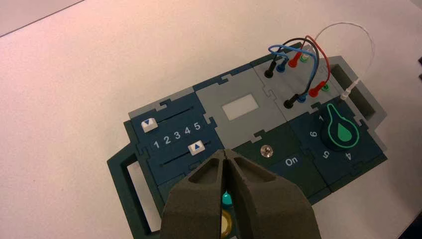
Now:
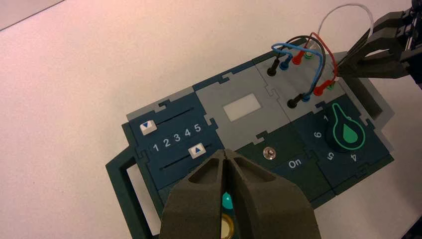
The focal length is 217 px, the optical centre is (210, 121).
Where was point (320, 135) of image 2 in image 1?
[315, 135]
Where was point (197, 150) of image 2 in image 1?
[196, 146]
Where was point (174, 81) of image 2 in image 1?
[175, 84]
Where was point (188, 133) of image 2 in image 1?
[188, 131]
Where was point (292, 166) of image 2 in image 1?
[289, 163]
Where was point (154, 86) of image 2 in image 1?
[154, 88]
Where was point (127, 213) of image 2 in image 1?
[127, 208]
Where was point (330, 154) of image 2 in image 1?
[326, 152]
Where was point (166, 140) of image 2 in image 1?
[166, 138]
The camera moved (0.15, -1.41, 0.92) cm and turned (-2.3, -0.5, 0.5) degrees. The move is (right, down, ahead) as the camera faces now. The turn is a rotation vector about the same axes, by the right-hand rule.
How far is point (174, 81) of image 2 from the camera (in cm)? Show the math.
Match in image 1: (175, 84)
Lens distortion: small
With the camera's turn undone = (175, 84) rotated by (2.3, 0.5, -0.5) degrees = (176, 75)
Parallax in y = 75 − 81 = -6 px, too small to triangulate
Depth ≈ 40.5 cm
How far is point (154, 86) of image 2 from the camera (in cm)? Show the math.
Match in image 1: (154, 88)
Lens distortion: small
With the camera's turn undone = (154, 88) rotated by (2.3, 0.5, -0.5) degrees = (155, 80)
Parallax in y = 80 − 86 = -6 px, too small to triangulate
Depth ≈ 40.1 cm
